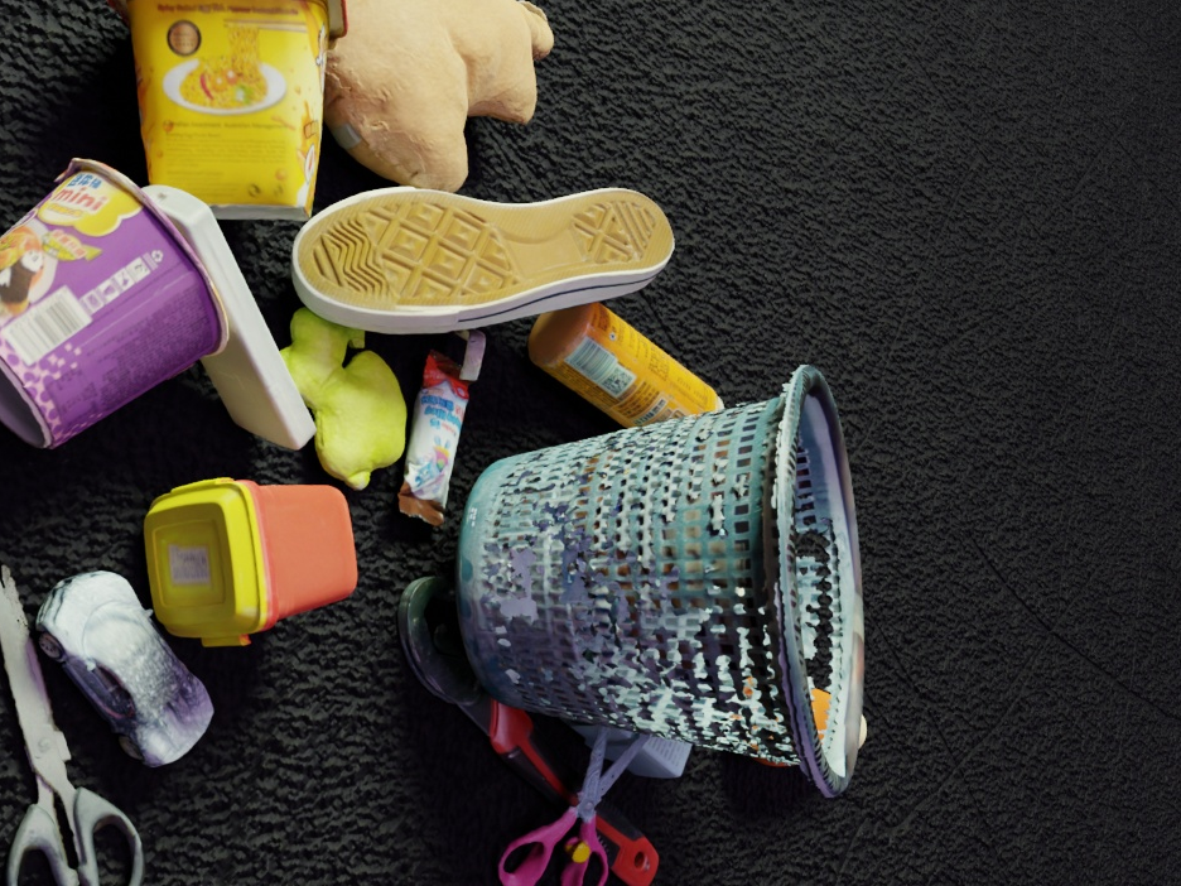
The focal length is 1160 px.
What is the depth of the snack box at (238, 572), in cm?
58.6
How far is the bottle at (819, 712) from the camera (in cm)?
86.9
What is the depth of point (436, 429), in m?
0.691
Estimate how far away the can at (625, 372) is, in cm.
79.4
